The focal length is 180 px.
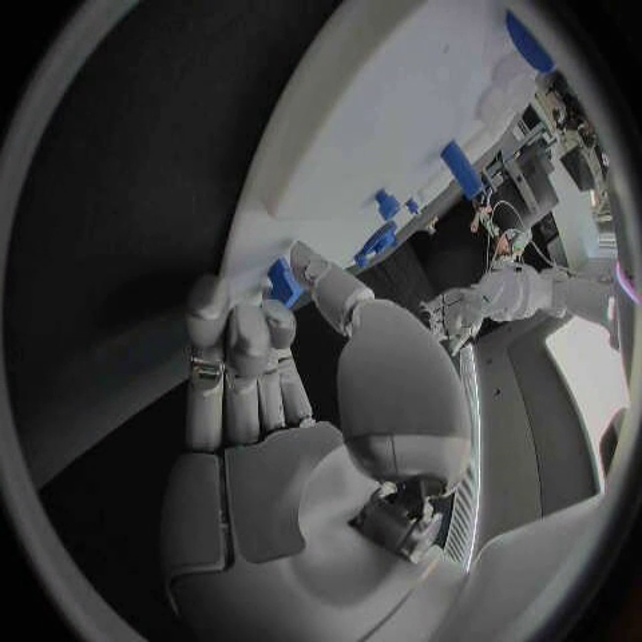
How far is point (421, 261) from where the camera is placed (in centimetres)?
239.0

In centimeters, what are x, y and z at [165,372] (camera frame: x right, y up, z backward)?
(-15.2, -4.2, -14.0)

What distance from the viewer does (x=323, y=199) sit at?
73mm

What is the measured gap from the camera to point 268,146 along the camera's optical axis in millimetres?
50

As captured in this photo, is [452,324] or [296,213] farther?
[452,324]

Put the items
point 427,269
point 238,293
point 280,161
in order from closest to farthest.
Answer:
point 280,161
point 238,293
point 427,269

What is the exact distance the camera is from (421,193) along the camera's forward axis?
0.619 ft

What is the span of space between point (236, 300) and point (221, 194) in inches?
3.08

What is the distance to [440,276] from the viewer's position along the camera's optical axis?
2.32 m

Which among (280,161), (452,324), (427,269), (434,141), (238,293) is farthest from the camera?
(427,269)

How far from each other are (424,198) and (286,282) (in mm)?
246

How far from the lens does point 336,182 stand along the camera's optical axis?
6.7 centimetres

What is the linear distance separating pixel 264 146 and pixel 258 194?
16 mm

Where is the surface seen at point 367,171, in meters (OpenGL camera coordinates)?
(0.024, 0.057, -0.073)

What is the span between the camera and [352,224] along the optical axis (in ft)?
0.51

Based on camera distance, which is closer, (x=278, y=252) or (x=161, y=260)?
(x=161, y=260)

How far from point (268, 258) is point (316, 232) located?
0.128ft

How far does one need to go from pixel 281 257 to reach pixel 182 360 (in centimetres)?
13.4

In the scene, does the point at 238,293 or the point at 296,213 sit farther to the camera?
the point at 238,293

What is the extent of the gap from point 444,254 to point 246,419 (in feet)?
9.85

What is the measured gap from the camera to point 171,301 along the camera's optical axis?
84 millimetres

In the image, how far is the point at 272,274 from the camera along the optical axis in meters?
0.13

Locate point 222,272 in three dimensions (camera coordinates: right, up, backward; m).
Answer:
(-0.054, 0.023, -0.095)
